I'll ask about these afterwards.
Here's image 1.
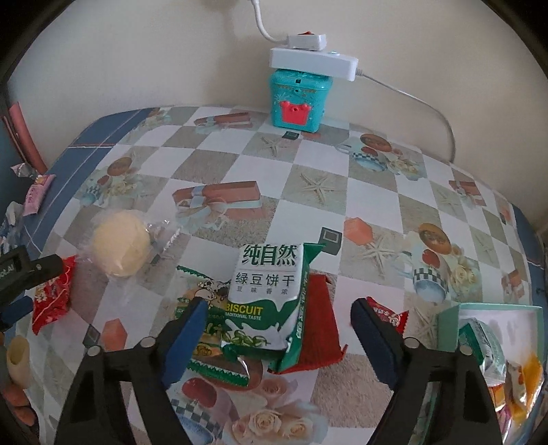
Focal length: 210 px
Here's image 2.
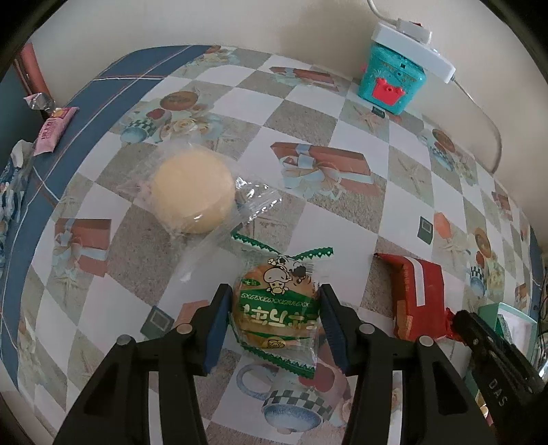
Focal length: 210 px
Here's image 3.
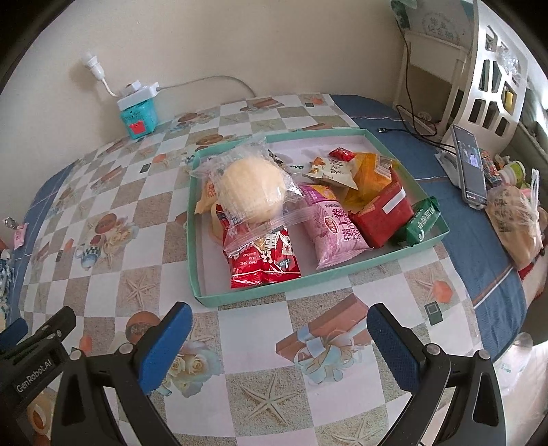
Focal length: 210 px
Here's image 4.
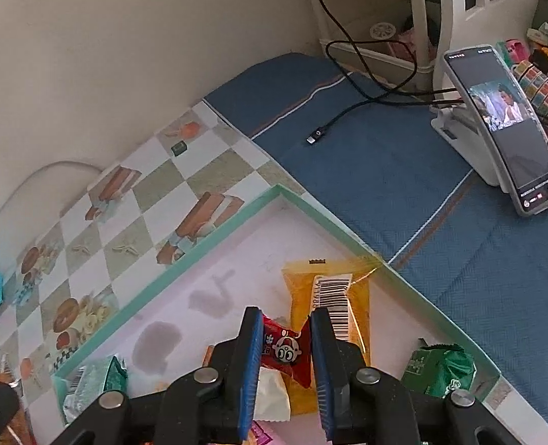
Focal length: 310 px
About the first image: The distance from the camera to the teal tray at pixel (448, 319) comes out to 0.13 m.
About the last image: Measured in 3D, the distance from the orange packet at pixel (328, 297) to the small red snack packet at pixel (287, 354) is 0.08 m.
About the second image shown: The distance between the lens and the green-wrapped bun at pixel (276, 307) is 0.10 m.
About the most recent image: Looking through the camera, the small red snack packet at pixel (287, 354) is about 0.11 m away.
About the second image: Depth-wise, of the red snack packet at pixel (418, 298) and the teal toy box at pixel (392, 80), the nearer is the red snack packet.
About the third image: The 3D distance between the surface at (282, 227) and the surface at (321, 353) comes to 0.12 m.
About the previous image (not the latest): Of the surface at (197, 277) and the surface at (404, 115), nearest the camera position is the surface at (197, 277).
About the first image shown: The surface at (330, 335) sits 0.12 m from the camera.
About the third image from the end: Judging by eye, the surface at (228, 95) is 0.20 m from the camera.
